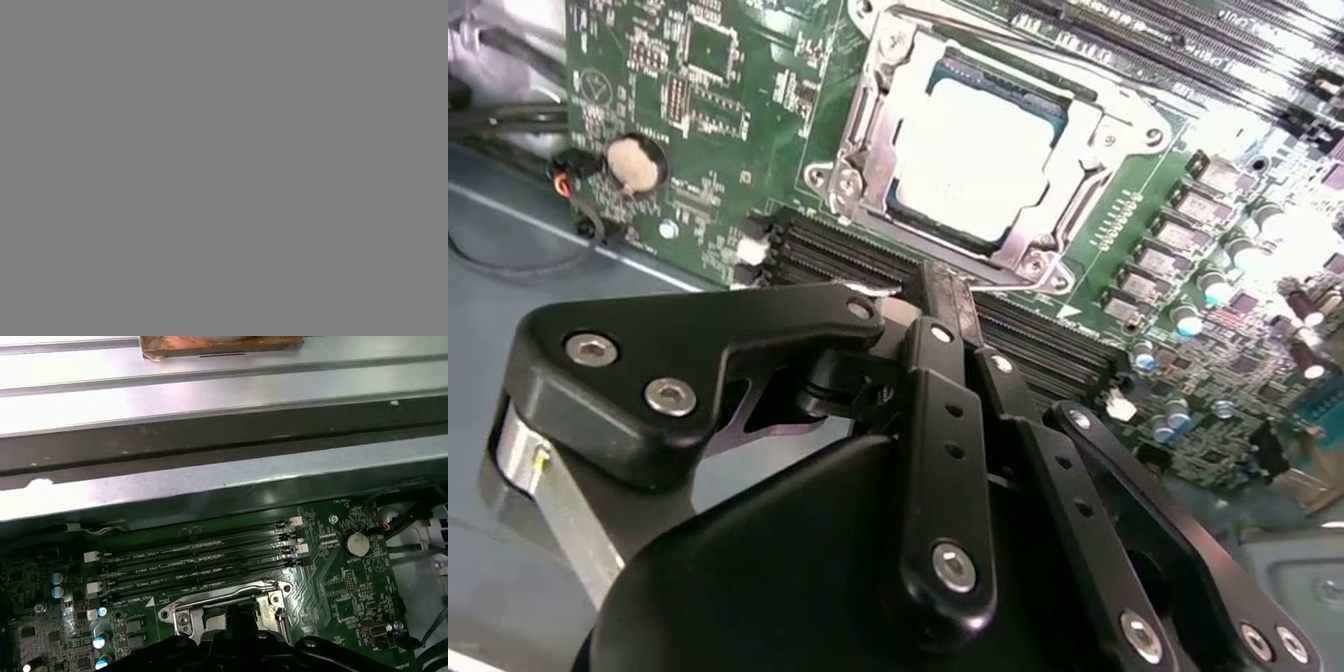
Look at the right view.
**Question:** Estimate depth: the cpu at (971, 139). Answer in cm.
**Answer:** 17.1 cm

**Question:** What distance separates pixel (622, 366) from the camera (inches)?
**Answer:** 2.9 in

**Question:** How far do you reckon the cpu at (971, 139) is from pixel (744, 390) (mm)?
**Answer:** 113 mm

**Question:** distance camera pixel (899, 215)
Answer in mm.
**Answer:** 194 mm

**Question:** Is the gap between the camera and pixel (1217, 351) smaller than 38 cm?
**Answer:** yes

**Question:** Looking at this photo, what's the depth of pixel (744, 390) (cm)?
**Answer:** 9.9 cm

